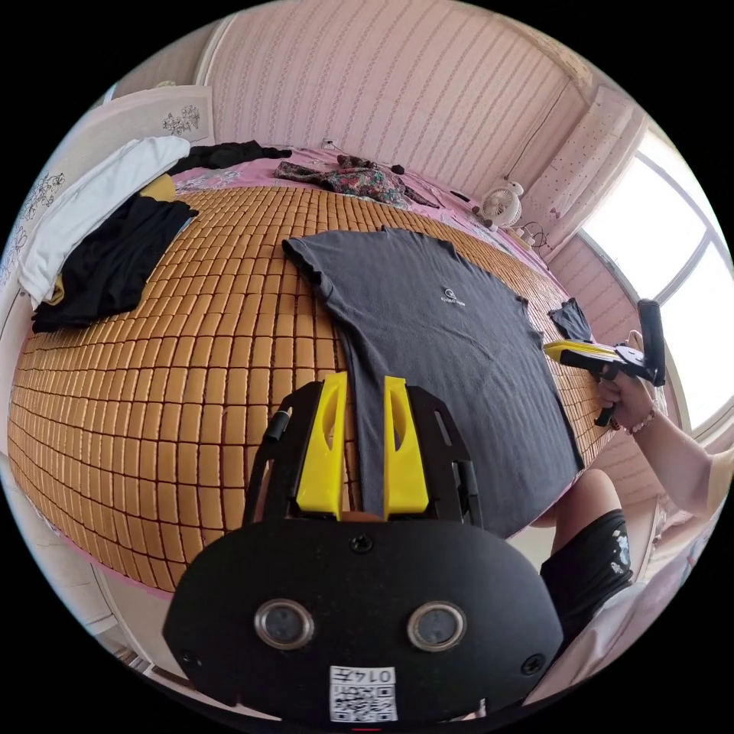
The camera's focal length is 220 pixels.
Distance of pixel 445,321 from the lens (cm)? About 40 centimeters from the camera.
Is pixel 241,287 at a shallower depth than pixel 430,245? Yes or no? Yes.
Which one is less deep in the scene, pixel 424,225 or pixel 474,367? Pretty sure it's pixel 474,367.
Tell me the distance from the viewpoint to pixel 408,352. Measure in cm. Somewhere near 33 centimeters.
